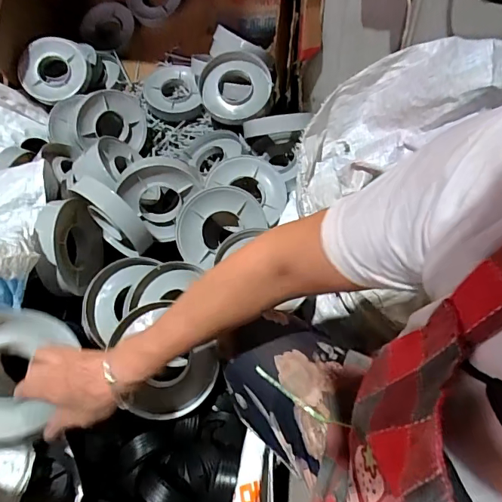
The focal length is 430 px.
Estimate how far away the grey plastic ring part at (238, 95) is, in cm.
93.3
